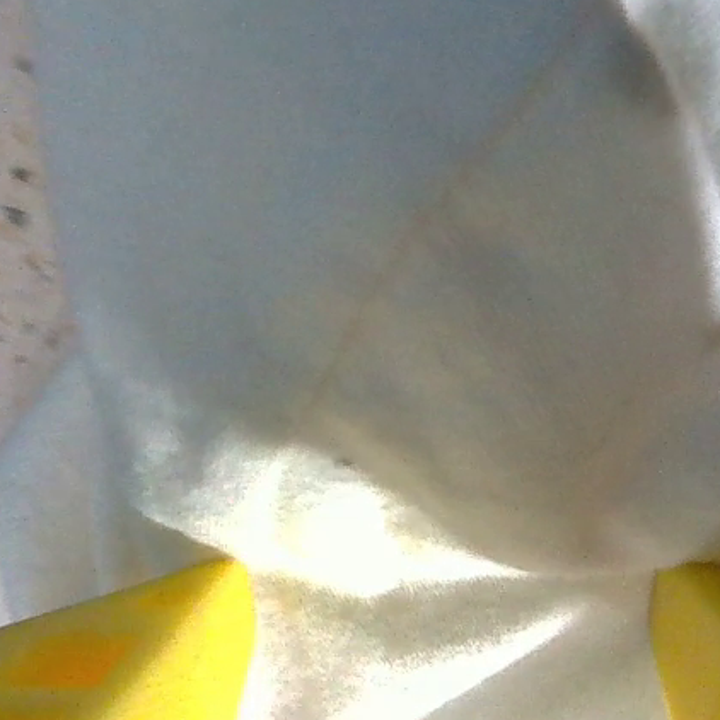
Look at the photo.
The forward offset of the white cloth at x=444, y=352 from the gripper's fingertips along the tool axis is 6 mm.
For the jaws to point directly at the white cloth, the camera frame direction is up.
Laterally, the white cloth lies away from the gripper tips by 1 mm left.
